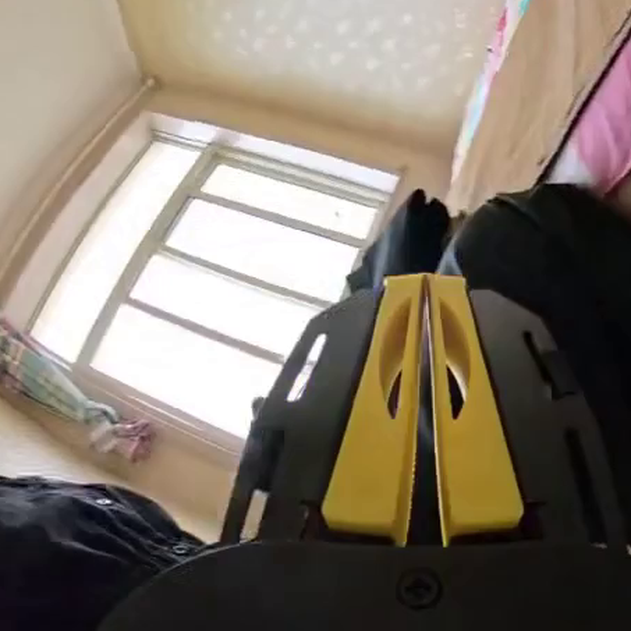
Input: In this photo, does the spot at (445, 224) lie less than 200 cm from the point the shot was taken from?
Output: Yes
Input: How far does the camera sit from the spot at (98, 199) (centimetres)?
Output: 277 cm
Input: What distance separates the spot at (263, 259) from the camera (centimetres)?
Output: 250 cm
Input: Give me the depth of the spot at (208, 96). In centimetres, please.
Output: 281 cm
Input: Camera-to-spot at (337, 110) range (centimetres)?
Output: 245 cm
Input: How far is the spot at (204, 106) from me, looking through this camera (centimetres)?
Output: 277 cm
Input: What distance is the spot at (302, 121) from the camera at (centimetres)?
Output: 262 cm
